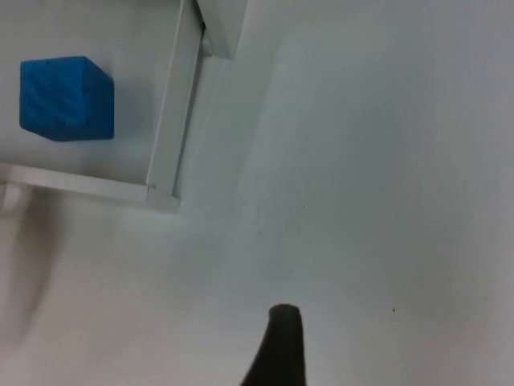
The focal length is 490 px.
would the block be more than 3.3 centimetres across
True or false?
true
